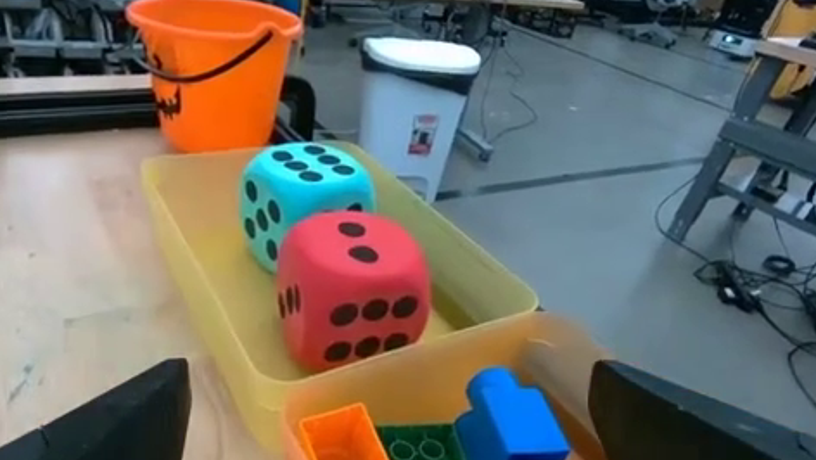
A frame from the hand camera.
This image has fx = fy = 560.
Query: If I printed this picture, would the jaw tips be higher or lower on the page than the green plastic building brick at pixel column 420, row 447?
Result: Higher
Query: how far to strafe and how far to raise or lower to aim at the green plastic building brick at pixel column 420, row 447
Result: Right by 3.1 cm, then down by 12.6 cm
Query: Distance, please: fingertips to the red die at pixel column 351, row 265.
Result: 21.7 cm
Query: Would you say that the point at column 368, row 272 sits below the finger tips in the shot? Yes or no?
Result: No
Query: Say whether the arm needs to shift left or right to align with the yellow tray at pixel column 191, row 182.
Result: Left
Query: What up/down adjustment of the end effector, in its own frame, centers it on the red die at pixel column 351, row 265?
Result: Down by 4.6 cm
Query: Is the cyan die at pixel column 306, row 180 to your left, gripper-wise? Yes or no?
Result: Yes
